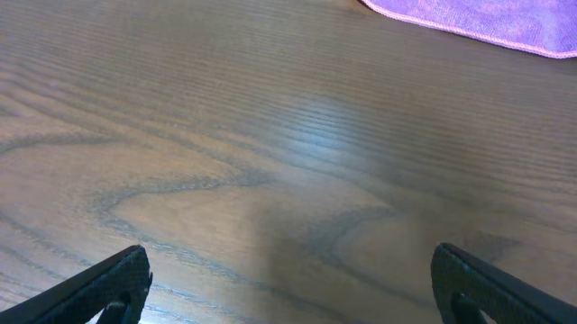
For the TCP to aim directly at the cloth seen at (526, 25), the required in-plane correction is 20.7 cm to the right and 7.4 cm up.
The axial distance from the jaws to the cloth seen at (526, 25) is 20.7 cm.
